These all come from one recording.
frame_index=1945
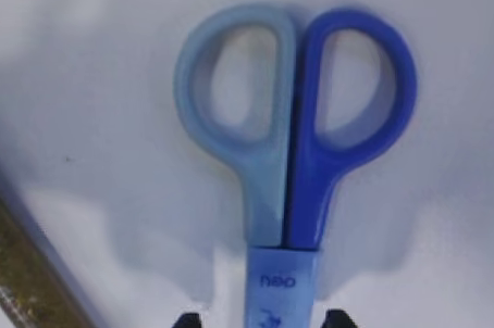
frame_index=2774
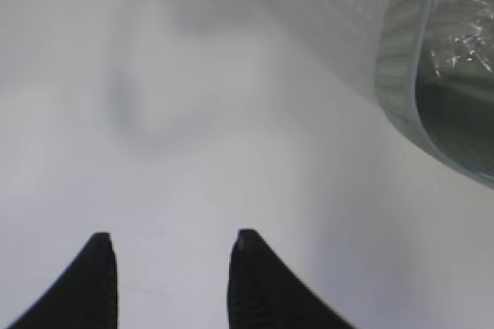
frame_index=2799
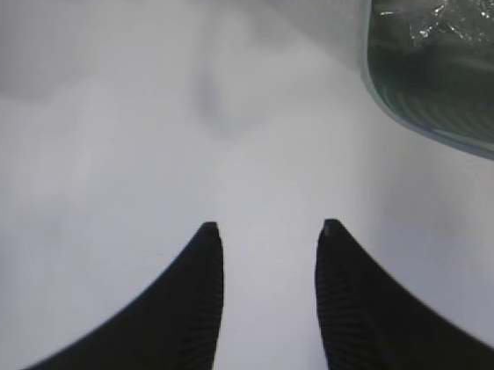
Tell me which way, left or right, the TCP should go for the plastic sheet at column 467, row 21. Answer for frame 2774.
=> right
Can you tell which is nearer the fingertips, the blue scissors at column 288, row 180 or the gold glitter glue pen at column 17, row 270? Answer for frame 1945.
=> the blue scissors
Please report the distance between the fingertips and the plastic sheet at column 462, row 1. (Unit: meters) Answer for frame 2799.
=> 0.176 m
